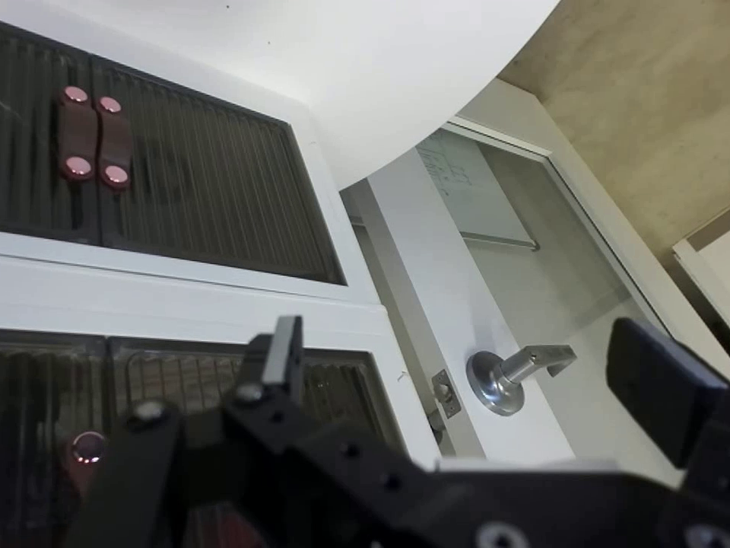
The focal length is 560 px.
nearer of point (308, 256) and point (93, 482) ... point (93, 482)
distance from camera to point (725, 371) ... 117.6cm
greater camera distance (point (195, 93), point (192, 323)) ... point (195, 93)
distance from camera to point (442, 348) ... 71.8cm
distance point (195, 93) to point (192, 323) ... 25.7cm
